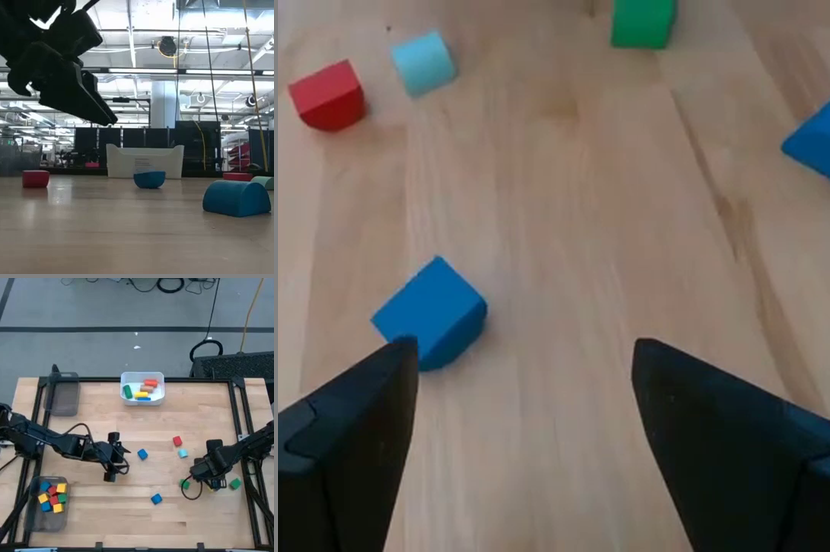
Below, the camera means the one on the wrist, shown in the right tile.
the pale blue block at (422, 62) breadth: 3.2 centimeters.
